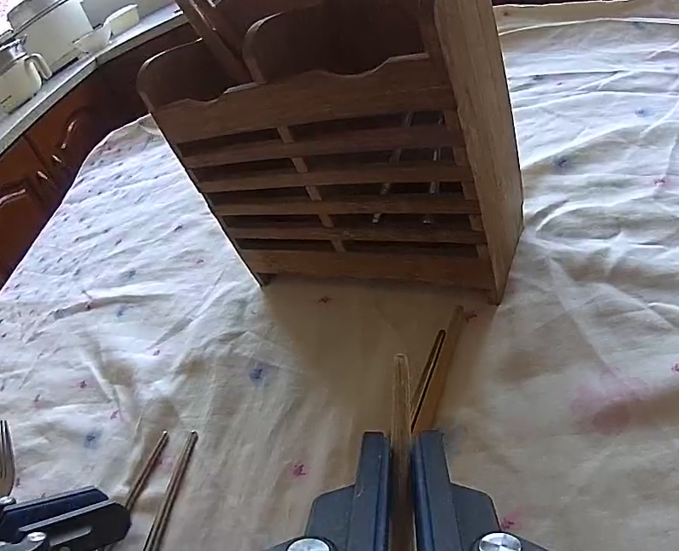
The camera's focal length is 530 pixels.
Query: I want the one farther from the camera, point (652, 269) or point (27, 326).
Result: point (27, 326)
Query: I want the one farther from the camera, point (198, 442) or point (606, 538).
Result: point (198, 442)
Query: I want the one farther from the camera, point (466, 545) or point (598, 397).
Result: point (598, 397)
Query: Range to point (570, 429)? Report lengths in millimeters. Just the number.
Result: 172
